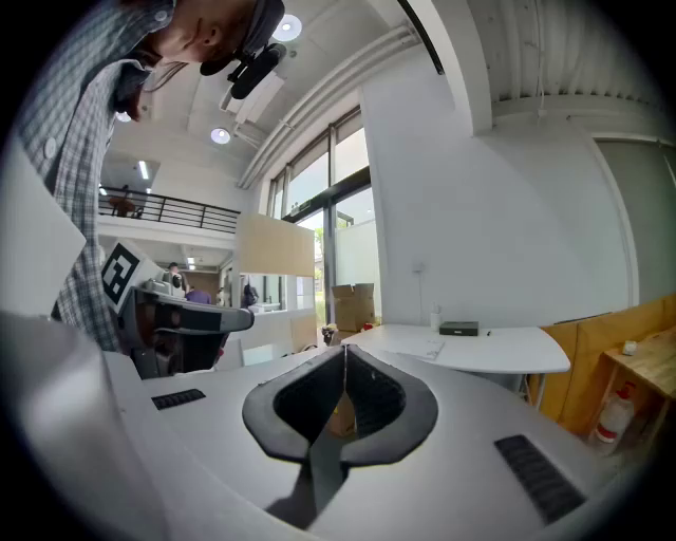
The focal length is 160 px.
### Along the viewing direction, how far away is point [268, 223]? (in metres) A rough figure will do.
Around 1.6 metres.

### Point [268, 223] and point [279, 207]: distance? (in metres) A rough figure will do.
It comes to 2.6 metres.

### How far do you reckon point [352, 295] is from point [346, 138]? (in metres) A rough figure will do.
Estimated: 2.9 metres.

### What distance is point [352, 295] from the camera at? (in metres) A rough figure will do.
Around 1.4 metres.

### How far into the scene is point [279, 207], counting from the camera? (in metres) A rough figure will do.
Close to 3.9 metres.

